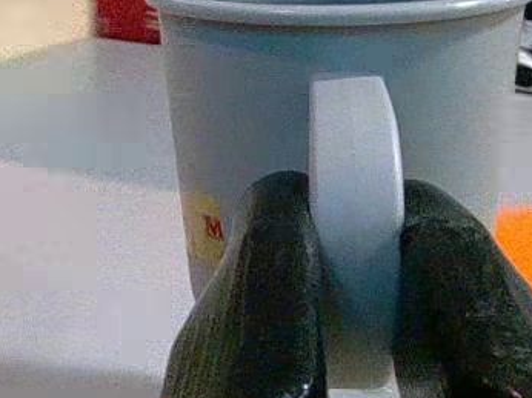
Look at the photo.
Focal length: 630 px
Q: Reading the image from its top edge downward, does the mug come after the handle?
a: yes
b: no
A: b
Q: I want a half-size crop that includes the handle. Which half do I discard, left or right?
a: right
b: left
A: b
